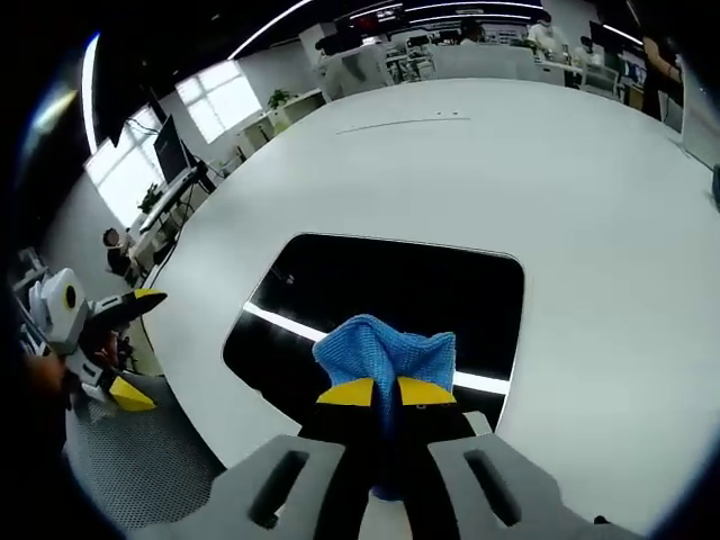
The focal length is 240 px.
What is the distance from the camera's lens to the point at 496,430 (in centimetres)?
9.6

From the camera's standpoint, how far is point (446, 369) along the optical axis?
0.363ft

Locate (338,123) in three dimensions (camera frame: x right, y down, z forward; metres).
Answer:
(-0.101, -0.431, 0.571)

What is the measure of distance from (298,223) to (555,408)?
1.025 feet

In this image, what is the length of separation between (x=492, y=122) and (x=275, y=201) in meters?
0.41

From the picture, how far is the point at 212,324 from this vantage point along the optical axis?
22.5cm

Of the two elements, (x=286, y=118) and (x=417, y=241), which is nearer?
(x=417, y=241)

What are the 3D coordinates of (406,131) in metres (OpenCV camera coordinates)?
(0.062, -0.264, 0.377)

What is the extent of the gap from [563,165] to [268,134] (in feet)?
15.41

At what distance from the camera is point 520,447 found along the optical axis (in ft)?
0.28

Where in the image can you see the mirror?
[383,287]

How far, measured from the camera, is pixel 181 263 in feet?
1.22

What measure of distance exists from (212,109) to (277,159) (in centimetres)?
470.3

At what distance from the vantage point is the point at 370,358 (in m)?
0.11

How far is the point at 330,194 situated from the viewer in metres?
0.30

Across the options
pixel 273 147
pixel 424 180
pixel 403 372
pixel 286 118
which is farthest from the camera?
pixel 286 118

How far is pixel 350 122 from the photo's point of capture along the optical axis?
20.89 inches

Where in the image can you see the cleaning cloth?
(385,351)

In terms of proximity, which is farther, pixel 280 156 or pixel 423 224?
pixel 280 156
